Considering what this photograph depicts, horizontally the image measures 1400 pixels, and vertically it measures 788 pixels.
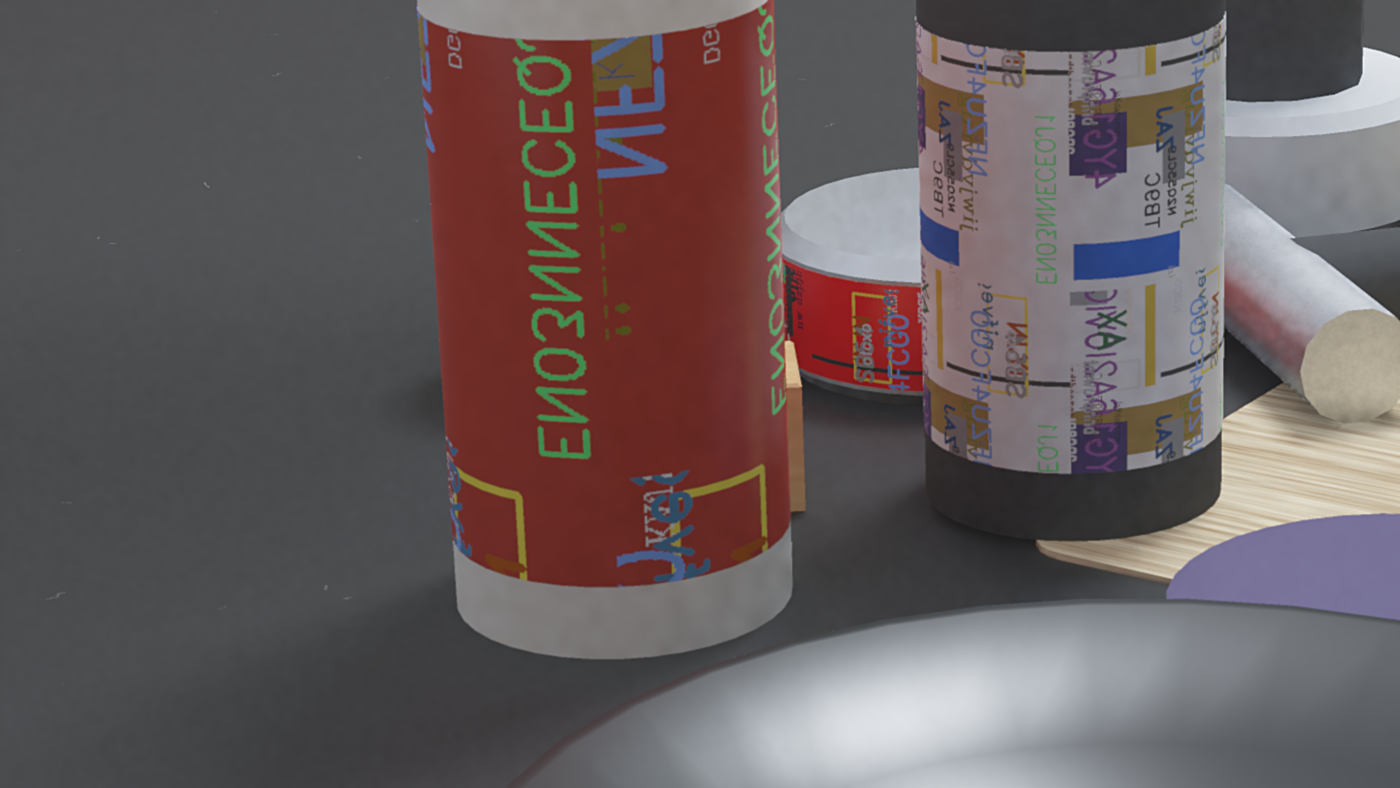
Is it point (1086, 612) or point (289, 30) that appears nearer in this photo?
point (1086, 612)

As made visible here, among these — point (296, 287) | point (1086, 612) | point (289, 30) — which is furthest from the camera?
point (289, 30)

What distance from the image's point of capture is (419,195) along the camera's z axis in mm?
1021

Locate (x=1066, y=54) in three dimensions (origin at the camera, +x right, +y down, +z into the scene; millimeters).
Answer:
(72, -67, 721)

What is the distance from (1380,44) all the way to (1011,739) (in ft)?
1.790

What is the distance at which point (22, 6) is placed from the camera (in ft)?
4.135

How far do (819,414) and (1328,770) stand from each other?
23.1 centimetres

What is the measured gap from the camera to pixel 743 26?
684 mm

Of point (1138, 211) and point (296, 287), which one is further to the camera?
point (296, 287)

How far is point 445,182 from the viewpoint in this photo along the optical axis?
69.6 cm

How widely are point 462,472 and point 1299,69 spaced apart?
12.51 inches

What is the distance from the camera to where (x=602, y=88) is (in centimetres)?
67.3

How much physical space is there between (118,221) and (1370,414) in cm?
36.8

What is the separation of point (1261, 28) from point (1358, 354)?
155 millimetres

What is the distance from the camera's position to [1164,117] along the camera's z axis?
0.729 m

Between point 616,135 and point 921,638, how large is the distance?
0.108 m

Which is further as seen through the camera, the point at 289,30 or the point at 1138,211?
the point at 289,30

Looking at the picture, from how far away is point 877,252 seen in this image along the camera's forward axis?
0.836 metres

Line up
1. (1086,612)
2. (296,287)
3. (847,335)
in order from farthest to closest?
(296,287) > (847,335) > (1086,612)

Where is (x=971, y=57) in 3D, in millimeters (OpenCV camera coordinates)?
(54, -67, 730)

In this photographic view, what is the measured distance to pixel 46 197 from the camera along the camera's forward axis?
1.034 meters

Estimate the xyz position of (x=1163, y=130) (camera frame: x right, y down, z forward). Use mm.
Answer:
(92, -52, 730)

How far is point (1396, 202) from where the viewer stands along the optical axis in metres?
0.946
